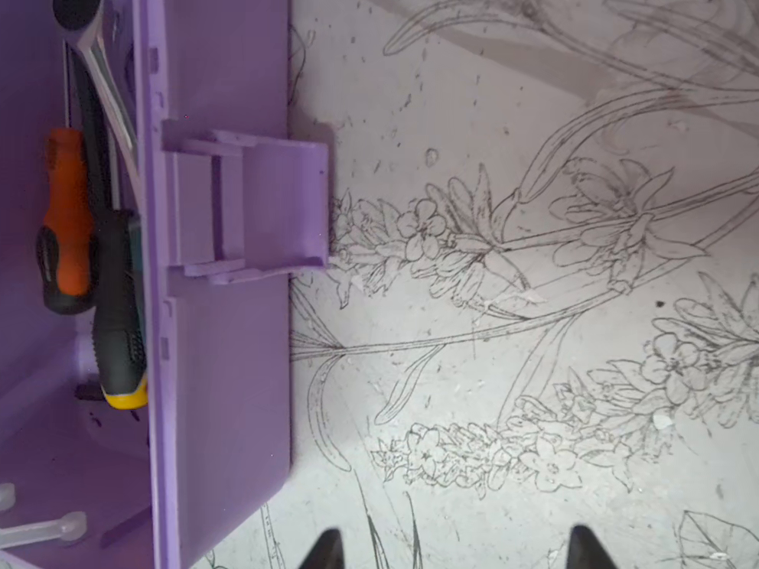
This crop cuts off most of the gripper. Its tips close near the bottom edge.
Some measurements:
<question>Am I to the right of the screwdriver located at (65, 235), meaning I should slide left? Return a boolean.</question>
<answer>True</answer>
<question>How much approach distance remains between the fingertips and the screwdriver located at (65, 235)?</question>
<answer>Approx. 158 mm</answer>
